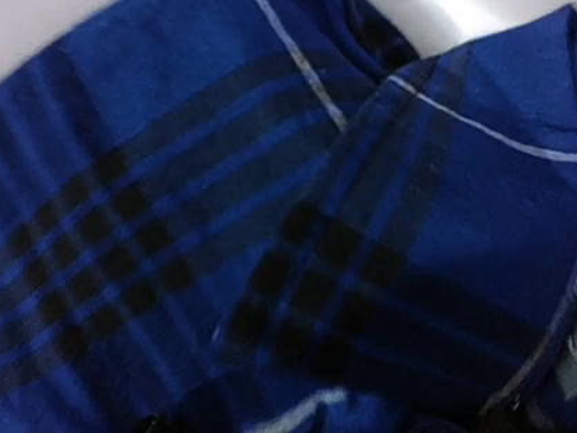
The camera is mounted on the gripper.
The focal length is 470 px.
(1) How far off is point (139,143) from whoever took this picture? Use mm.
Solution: The depth is 100 millimetres.
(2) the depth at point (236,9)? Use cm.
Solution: About 10.2 centimetres from the camera.
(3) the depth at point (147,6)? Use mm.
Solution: Around 103 millimetres.
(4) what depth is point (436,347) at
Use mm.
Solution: Depth: 84 millimetres.
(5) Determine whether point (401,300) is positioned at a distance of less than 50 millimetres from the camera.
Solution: No.
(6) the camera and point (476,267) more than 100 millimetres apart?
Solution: No.
